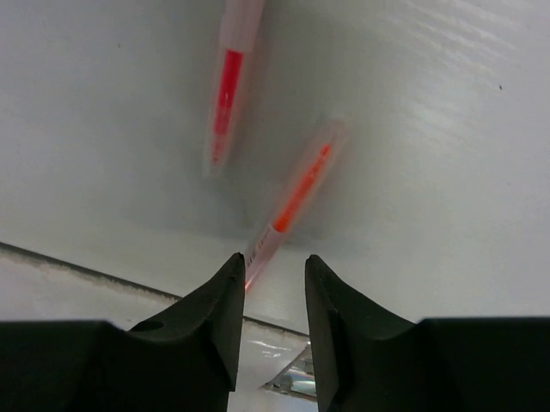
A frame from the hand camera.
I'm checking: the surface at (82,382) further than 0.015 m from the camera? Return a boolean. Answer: true
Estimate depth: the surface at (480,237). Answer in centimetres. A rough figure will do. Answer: approximately 14 cm
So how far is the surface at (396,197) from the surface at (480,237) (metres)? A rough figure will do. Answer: approximately 0.04 m
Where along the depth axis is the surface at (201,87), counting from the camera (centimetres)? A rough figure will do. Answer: approximately 11 cm
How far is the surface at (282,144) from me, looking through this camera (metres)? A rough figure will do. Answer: approximately 0.12 m
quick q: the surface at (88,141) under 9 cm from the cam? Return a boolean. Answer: false
